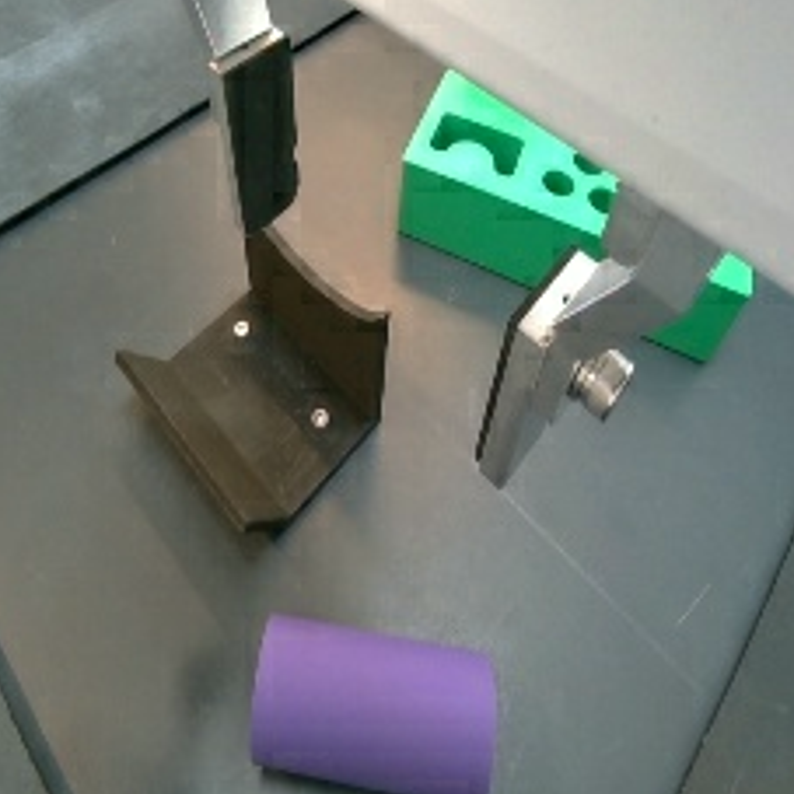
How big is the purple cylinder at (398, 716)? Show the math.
True size ≈ 9.8 cm
Edges: (257, 688), (493, 735)
Size in pixels = √((493 - 257)² + (735 - 688)²) = 241 px
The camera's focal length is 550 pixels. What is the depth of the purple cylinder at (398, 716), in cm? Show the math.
Distance from the camera = focal length × true size / size in pixels = 550 × 9.8 / 241 = 22.4 cm
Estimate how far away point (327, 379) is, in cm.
34.9
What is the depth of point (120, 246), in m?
0.410
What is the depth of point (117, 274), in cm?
39.7
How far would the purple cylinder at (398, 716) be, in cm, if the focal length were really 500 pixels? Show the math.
Distance from the camera = focal length × true size / size in pixels = 500 × 9.8 / 241 = 20.3 cm
